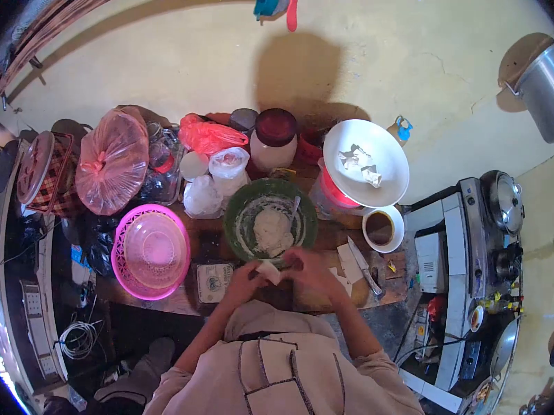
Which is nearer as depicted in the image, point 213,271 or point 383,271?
point 213,271

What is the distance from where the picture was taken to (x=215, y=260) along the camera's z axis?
576 millimetres

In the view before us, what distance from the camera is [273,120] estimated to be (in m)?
0.51

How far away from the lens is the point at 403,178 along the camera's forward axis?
38.0 cm

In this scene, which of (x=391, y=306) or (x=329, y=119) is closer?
(x=329, y=119)

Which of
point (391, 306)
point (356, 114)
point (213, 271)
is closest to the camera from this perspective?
point (213, 271)

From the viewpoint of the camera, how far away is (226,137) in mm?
522

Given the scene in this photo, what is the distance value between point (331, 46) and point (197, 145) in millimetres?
419

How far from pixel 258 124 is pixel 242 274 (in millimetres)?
358

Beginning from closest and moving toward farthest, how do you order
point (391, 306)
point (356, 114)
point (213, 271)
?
1. point (213, 271)
2. point (356, 114)
3. point (391, 306)

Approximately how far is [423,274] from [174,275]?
1.66m

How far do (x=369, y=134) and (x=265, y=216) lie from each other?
367 millimetres

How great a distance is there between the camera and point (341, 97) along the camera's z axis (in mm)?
529

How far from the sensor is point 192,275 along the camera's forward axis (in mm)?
534

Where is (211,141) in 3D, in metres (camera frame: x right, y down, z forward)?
(-0.168, -0.168, 0.512)

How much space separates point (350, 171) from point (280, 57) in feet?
1.05

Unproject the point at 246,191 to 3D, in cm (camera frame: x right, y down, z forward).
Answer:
(-8.6, -4.4, 59.2)

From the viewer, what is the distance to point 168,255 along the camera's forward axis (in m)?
0.56

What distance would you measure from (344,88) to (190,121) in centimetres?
44.5

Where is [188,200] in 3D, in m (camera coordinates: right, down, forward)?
(-0.233, -0.018, 0.524)

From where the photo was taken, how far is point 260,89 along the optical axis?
53.0 centimetres

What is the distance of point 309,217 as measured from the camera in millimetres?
601
